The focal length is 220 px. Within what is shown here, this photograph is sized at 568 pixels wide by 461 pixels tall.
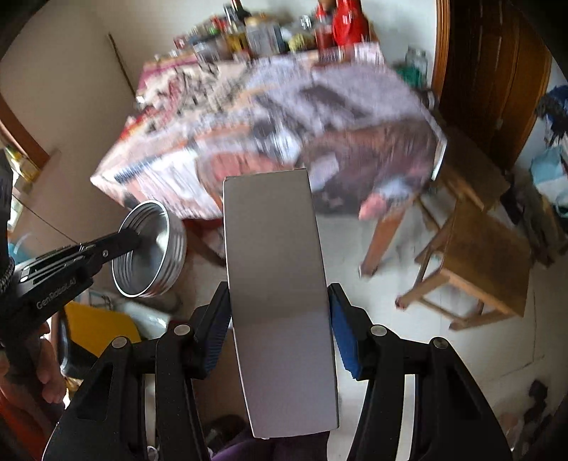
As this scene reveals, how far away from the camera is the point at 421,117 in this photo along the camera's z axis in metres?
0.248

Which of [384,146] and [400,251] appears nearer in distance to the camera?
[384,146]

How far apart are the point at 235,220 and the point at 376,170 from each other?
10.37 inches

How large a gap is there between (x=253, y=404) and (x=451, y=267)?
51.8 centimetres

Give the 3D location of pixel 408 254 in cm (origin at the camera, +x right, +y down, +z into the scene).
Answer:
(59.0, 8.7, 85.3)

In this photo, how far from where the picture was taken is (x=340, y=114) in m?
0.282

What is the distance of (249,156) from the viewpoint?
0.314m

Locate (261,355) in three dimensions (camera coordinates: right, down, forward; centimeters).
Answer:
(-0.8, 6.0, 9.6)

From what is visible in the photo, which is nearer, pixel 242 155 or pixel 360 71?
pixel 242 155

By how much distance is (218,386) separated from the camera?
0.754 metres

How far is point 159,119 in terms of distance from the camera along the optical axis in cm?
44.6

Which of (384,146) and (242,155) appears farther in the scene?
(242,155)

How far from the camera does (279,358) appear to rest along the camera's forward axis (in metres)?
0.096

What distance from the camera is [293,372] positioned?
3.70 inches

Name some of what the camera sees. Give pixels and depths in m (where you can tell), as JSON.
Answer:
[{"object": "flat white cardboard box", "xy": [279, 305], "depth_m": 0.103}, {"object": "wooden stool", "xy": [486, 262]}]

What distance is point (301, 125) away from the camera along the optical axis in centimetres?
28.6

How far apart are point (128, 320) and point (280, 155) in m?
0.619

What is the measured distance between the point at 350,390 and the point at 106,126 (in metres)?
1.586
